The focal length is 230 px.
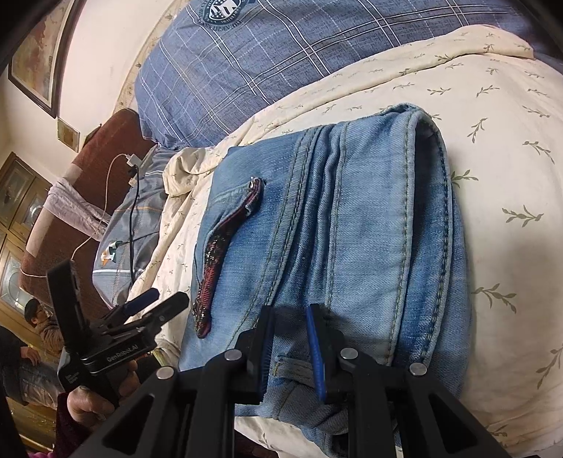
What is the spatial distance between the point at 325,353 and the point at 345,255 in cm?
5.0

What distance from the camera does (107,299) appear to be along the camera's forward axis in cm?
42.6

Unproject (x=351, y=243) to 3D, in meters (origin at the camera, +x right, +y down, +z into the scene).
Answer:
(0.035, 0.007, 0.108)

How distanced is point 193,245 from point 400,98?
349mm

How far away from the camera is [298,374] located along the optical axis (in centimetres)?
9.5

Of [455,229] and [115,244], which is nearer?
[455,229]

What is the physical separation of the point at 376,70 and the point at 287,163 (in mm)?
265

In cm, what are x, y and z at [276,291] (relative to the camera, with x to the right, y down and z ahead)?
(-0.3, 3.3, 11.8)

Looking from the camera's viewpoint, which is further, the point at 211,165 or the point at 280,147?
the point at 211,165

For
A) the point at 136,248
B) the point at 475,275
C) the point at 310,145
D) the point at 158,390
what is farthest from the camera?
the point at 136,248

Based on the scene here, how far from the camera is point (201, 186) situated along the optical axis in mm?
504

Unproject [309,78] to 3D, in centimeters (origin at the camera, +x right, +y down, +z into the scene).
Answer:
(5.4, -30.8, 38.5)

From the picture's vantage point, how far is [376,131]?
0.102 m

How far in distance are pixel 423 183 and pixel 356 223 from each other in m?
0.045

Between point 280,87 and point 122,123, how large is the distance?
0.973 m

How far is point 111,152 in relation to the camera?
81.4 cm

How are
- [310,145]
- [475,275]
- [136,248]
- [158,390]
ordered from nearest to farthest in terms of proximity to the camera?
[158,390] < [475,275] < [310,145] < [136,248]

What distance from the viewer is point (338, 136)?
119 mm

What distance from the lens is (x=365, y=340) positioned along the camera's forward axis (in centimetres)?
8.5

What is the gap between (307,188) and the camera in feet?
0.403

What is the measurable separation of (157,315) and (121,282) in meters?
0.372

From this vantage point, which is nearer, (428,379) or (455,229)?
(428,379)

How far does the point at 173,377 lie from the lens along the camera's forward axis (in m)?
0.059
